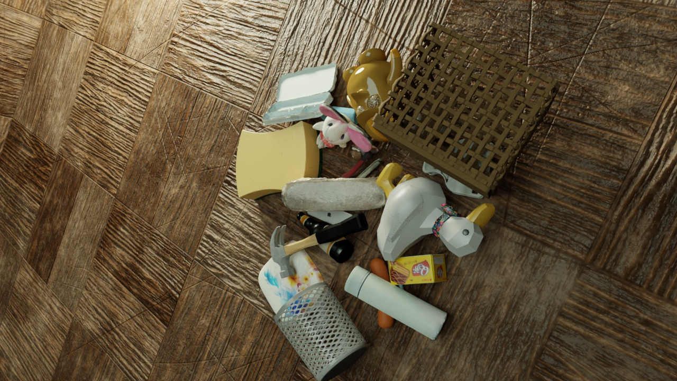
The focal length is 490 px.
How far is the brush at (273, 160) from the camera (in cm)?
134.7
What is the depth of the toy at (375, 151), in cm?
121.6
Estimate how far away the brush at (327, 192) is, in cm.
119.3
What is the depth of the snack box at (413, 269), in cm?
108.3
